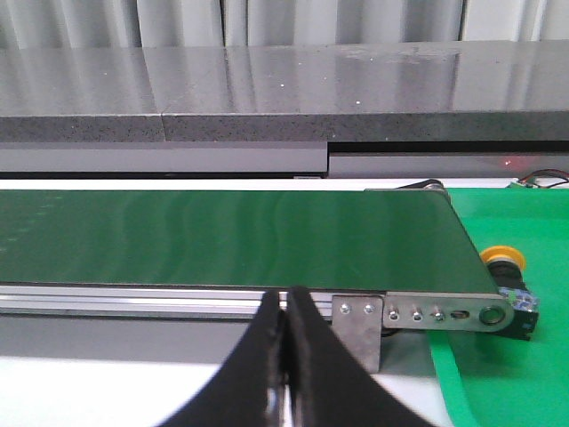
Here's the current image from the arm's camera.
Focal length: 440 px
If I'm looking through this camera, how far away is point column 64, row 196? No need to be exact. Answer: 17 inches
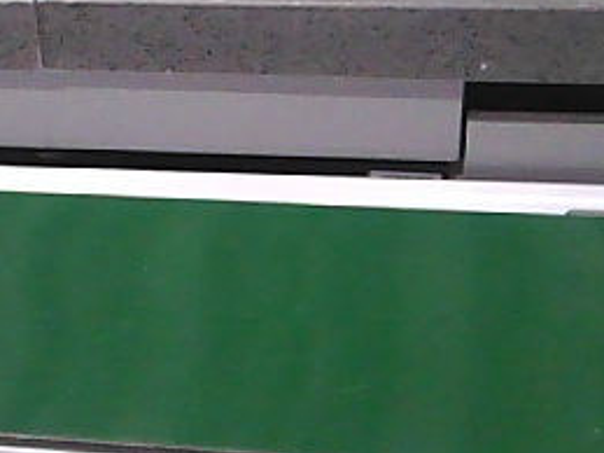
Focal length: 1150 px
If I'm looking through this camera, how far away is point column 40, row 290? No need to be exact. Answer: 15 inches
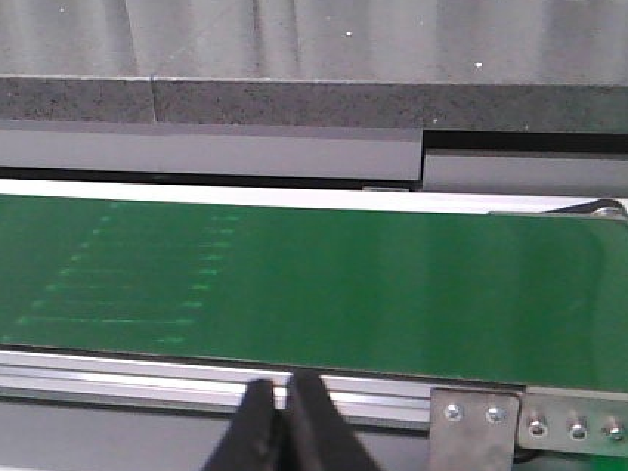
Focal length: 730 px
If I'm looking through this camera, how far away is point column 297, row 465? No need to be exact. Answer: 3 inches
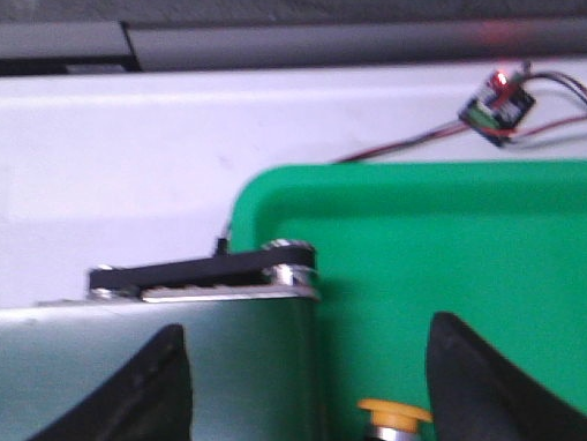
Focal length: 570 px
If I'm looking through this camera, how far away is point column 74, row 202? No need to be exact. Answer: 14 inches
